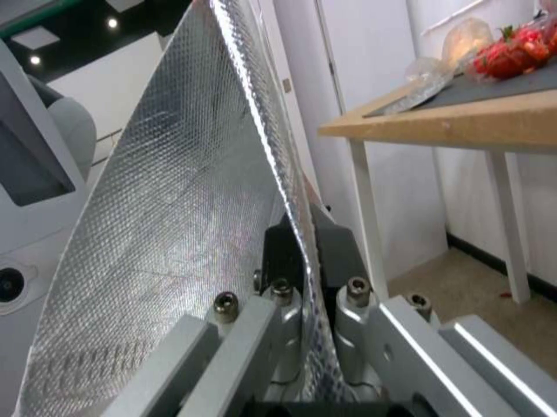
Input: the depth at the spot at pixel (462, 217)?
1) 1.36 m 2) 0.80 m
Output: 1) 1.36 m
Input: Find the depth of the spot at pixel (424, 240).
1) 0.92 m 2) 1.48 m
Output: 2) 1.48 m
Input: The spot at pixel (514, 196): more than 0.5 m from the lens or not?
1) Yes 2) No
Output: 1) Yes
Input: What depth does the camera see the spot at pixel (112, 92) at?
1) 2.83 m 2) 5.45 m
Output: 1) 2.83 m
Input: How far is the spot at pixel (423, 279) from me, looking through this camera?
1) 0.30 m 2) 0.64 m 3) 1.38 m
Output: 3) 1.38 m
Input: Give the depth of the spot at pixel (201, 153) relative to the camera.
1) 0.35 m 2) 0.09 m 3) 0.17 m
Output: 3) 0.17 m
Input: What's the distance to the spot at pixel (144, 308) from the camera position?
1) 0.08 m 2) 0.17 m 3) 0.04 m 4) 0.37 m
Output: 2) 0.17 m
Input: need distance the spot at pixel (514, 196) to the spot at pixel (201, 153)
1) 0.87 m 2) 1.83 m 3) 1.26 m 4) 2.66 m
Output: 3) 1.26 m
